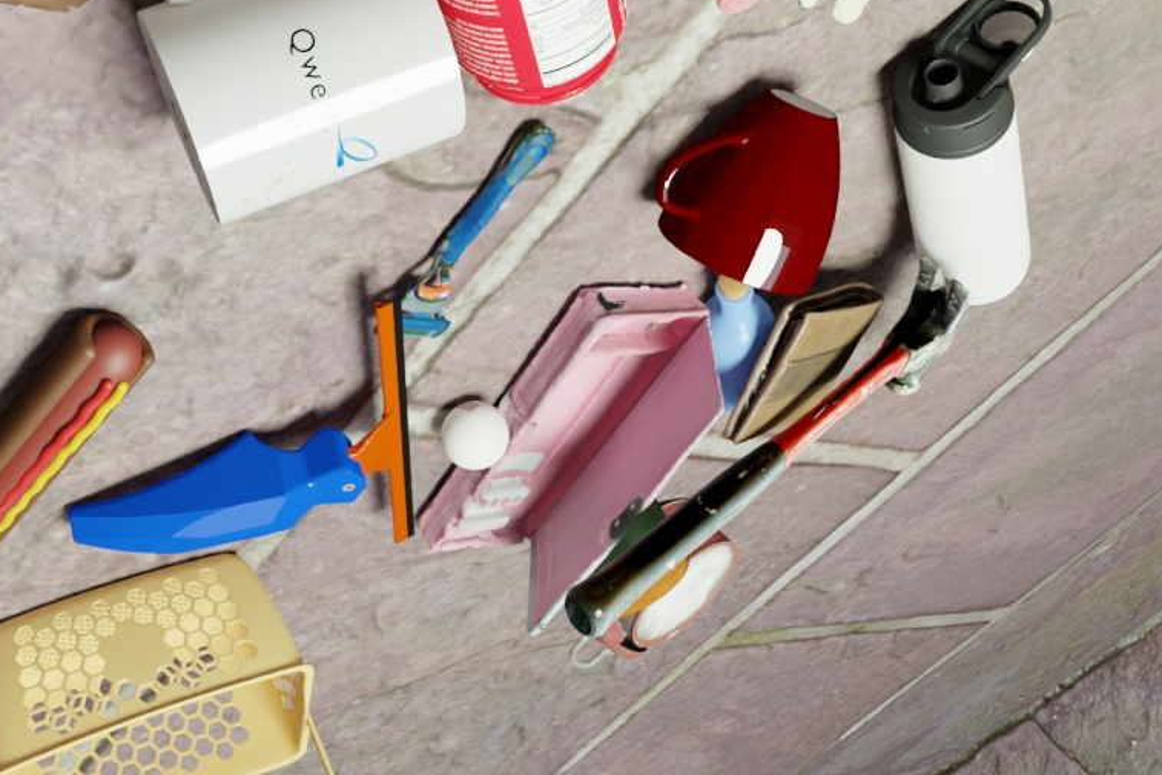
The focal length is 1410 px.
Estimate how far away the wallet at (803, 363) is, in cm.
87.9
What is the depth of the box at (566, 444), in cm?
85.7
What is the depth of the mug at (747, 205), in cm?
72.3
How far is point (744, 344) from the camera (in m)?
0.85
